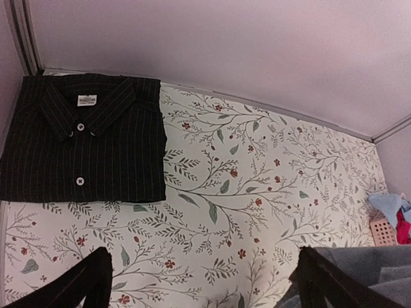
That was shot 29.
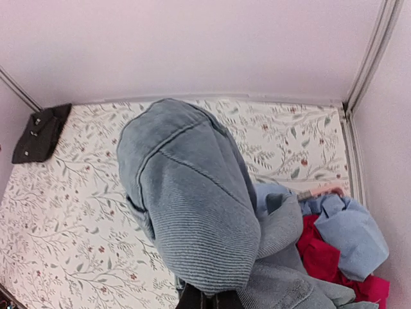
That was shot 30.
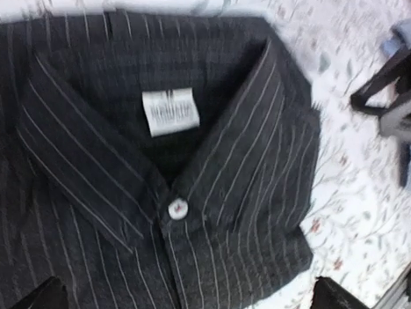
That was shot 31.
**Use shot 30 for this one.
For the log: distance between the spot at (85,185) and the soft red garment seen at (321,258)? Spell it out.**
twenty-two inches

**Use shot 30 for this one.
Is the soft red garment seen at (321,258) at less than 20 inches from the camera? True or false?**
true

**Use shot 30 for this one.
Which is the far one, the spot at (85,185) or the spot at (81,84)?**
the spot at (81,84)

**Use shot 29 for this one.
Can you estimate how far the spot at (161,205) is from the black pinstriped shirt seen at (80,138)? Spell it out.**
six inches

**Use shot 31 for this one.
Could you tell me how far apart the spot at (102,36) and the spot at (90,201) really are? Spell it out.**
four inches

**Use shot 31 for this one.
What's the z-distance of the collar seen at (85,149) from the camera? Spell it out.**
six inches

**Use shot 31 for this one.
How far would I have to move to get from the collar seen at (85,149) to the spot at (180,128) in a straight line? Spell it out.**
two inches

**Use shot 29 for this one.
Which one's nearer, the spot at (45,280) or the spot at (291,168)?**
the spot at (45,280)

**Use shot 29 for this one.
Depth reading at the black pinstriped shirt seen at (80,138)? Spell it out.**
eleven inches

